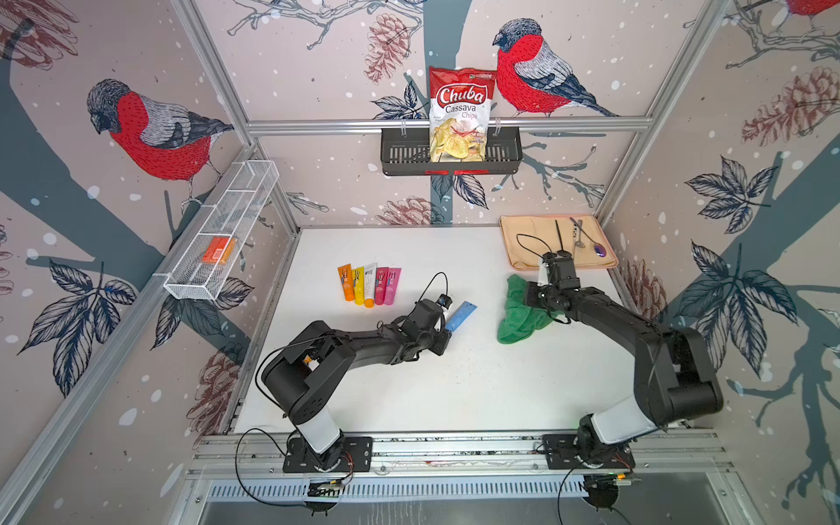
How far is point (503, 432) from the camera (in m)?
0.789
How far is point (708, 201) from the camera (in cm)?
77.6
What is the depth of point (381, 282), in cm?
105.1
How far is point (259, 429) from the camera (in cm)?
74.0
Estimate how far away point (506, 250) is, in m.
1.148
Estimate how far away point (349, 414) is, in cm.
81.7
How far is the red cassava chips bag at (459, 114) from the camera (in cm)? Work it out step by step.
Edge pixels: (428, 114), (490, 114)
Actual size ~ 17.1 cm
Apparent size = 490 - 428 = 62 px
Focal length ~ 320 px
Distance from the camera = focal length * actual size / apparent size = 320 * 17.1 / 62 = 88.3 cm
